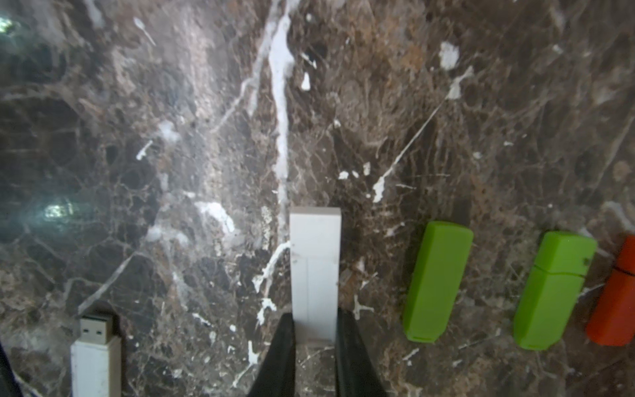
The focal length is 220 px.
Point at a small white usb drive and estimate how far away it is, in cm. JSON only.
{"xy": [96, 350], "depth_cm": 10.9}
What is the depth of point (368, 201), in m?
0.102
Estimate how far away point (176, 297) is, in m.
0.111
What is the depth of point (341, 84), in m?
0.090
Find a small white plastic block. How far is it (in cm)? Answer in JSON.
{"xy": [316, 224], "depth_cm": 7.7}
